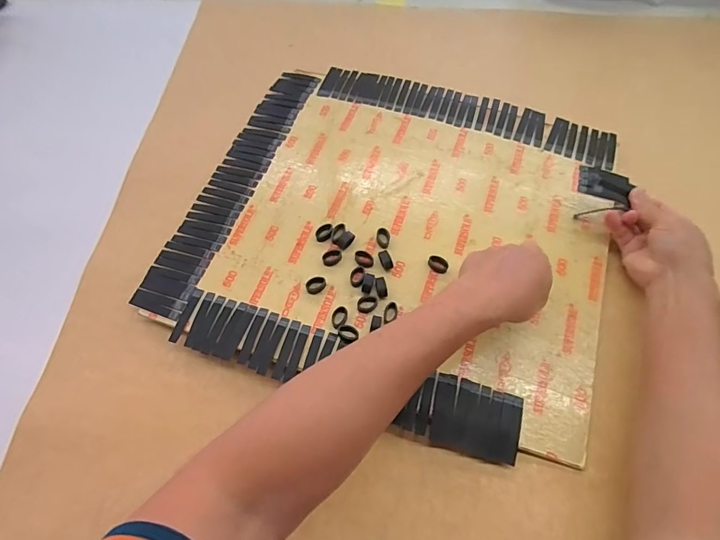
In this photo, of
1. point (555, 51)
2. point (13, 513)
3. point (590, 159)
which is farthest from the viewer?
point (555, 51)

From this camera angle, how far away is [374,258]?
442 millimetres

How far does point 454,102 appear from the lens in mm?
548

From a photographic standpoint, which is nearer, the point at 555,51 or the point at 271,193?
the point at 271,193

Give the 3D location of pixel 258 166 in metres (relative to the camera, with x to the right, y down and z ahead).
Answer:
(-0.122, -0.125, 0.506)

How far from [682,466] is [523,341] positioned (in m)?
0.149

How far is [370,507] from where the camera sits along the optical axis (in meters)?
0.357

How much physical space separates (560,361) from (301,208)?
312mm

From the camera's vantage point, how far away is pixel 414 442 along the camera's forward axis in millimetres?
381

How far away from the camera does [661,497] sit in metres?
0.294

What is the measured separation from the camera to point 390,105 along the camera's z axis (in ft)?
1.806

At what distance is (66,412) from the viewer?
1.301ft

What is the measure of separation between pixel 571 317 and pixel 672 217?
14.0 centimetres

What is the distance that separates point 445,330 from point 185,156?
1.342ft

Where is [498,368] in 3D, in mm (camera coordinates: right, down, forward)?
(131, 93, 397)

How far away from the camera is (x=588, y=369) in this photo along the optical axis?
1.311 ft

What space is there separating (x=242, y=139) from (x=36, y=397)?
0.354m

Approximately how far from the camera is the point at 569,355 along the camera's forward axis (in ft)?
1.328

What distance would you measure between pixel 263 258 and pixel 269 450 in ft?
0.801

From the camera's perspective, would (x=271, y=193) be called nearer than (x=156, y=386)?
No

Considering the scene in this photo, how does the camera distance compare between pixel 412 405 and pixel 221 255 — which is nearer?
pixel 412 405

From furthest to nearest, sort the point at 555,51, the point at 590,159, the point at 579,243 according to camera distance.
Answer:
the point at 555,51, the point at 590,159, the point at 579,243

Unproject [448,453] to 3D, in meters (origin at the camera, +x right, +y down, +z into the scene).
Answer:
(0.079, 0.164, 0.374)
